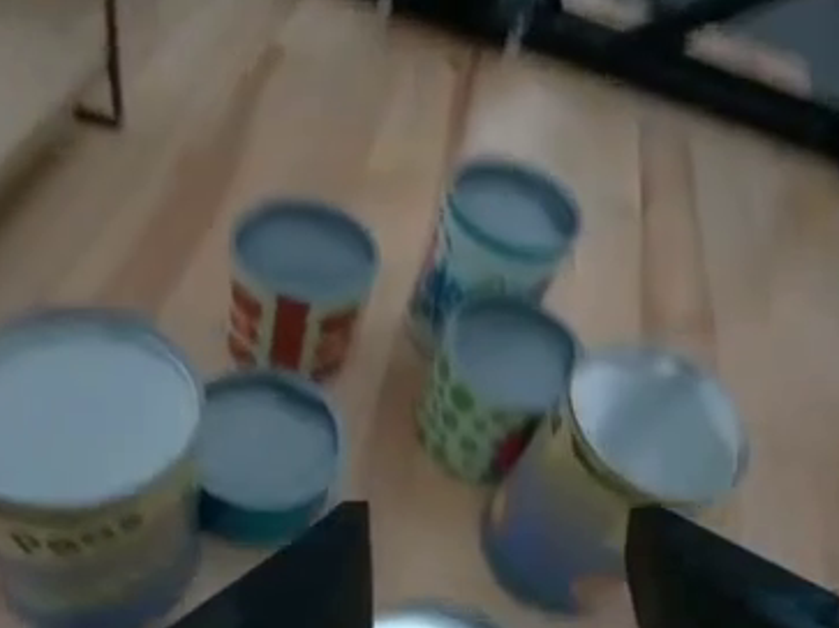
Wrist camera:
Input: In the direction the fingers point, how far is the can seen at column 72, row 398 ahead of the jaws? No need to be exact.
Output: About 102 millimeters
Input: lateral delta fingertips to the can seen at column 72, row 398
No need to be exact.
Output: Left 115 millimeters
